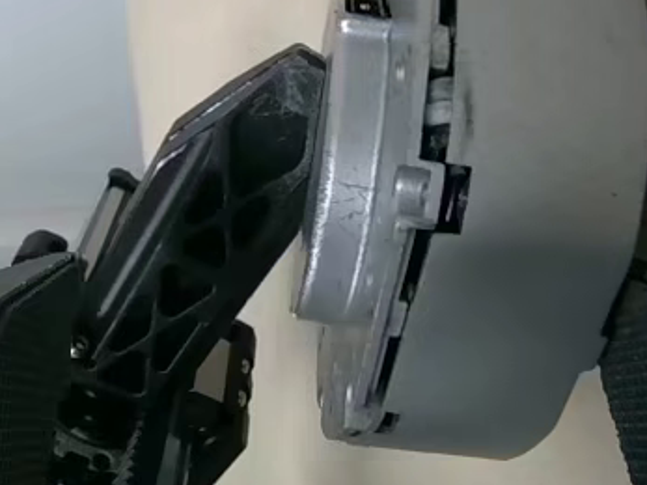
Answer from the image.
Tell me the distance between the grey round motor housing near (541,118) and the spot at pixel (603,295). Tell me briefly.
Close to 22 millimetres.
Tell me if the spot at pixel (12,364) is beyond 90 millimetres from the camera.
no
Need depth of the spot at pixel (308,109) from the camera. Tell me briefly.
114 millimetres from the camera.
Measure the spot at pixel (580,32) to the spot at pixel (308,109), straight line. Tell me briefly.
Close to 41 millimetres.
